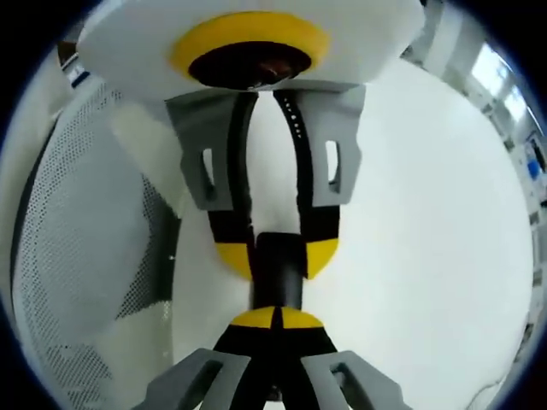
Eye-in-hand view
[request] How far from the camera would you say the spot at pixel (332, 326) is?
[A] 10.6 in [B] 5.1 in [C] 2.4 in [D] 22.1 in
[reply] B
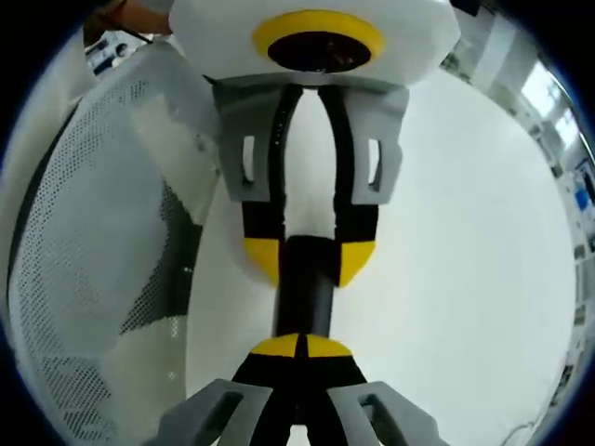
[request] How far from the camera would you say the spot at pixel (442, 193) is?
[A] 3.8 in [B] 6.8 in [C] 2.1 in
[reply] B
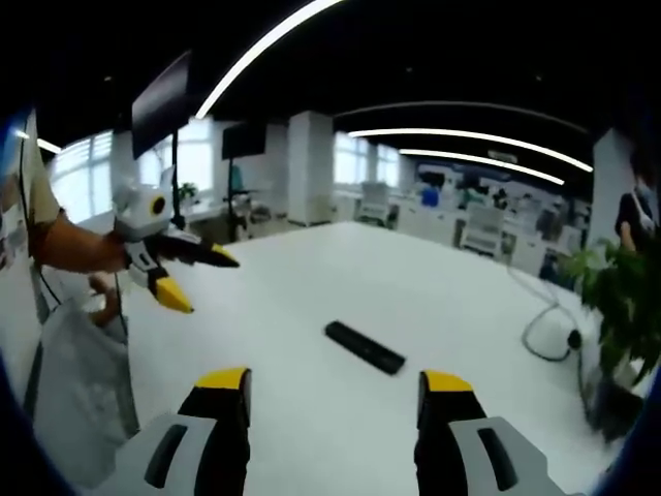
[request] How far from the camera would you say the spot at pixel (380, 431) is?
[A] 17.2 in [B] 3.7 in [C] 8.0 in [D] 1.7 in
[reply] C
